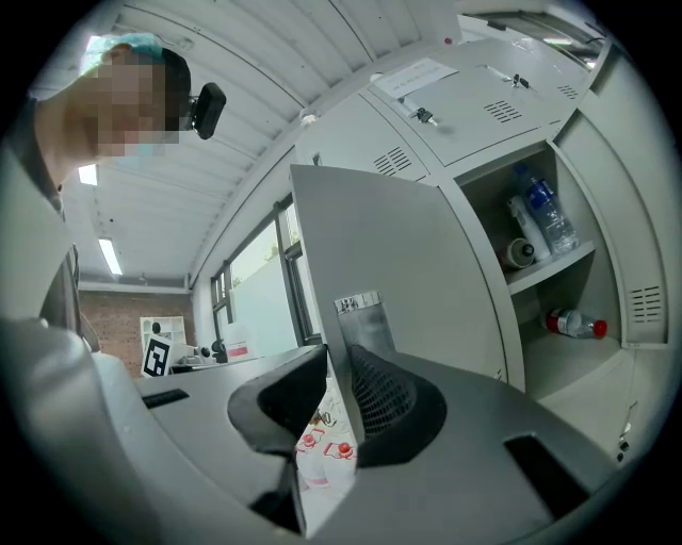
Check whether the spot at x=217, y=225 lies at a greater depth than the spot at x=390, y=377. Write 1 for yes and 0 for no.
=> 1
Give me the range from the camera to the spot at x=214, y=270.
=> I'd estimate 115.7 in.
What distance is the spot at x=389, y=216 from the camera at?
=> The camera is 6.0 in from the spot at x=389, y=216.
Is the spot at x=358, y=383 more than 8.5 in from where the picture was taken? Write 1 for yes and 0 for no.
=> 0
Tell me how far into the scene the spot at x=328, y=232 sits, measured from the camera.
=> The camera is 5.1 in from the spot at x=328, y=232.
